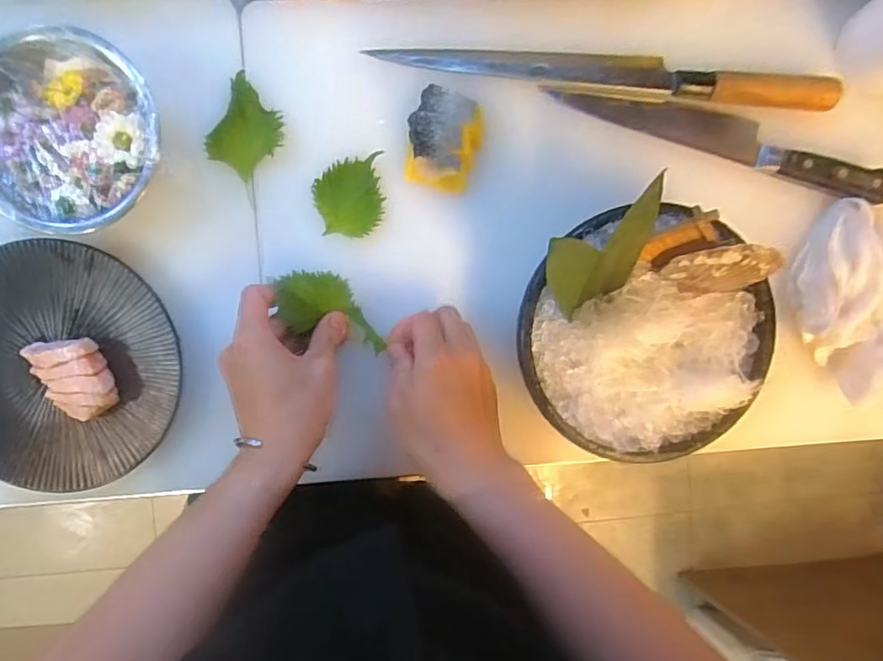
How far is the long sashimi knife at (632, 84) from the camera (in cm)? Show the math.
Opposite edges: (366, 54), (841, 84)
True size across the line of sight ≈ 38.6 cm
Size in the image = √((841 - 366)² + (84 - 54)²) = 476 px
Focal length ≈ 560 px
Distance = focal length · true size / size in the image = 560 · 38.6 / 476 = 45.4 cm
